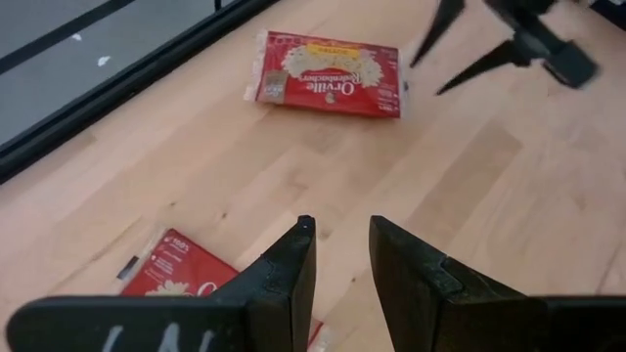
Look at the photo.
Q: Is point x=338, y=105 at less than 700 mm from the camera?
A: Yes
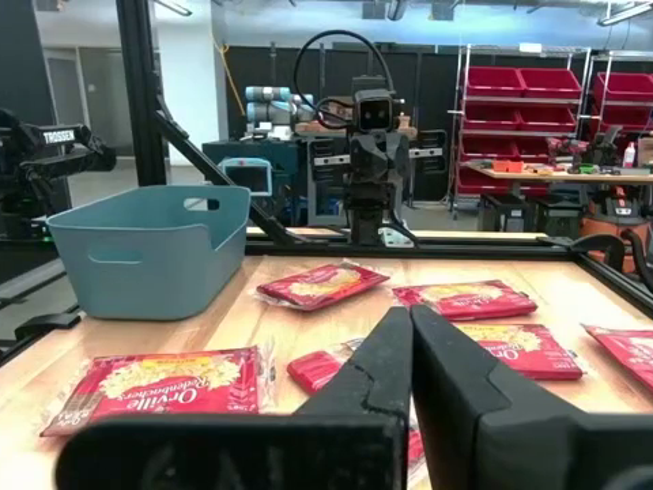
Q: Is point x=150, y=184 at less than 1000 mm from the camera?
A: Yes
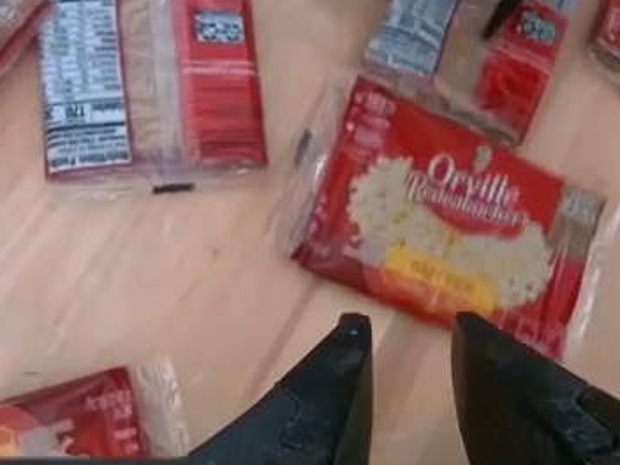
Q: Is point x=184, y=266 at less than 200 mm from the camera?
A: No
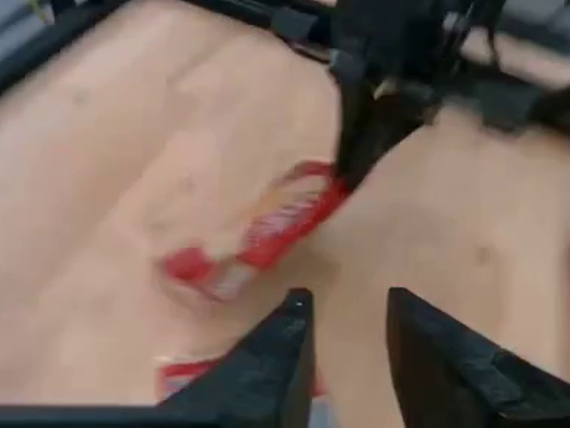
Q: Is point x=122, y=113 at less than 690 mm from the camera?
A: Yes
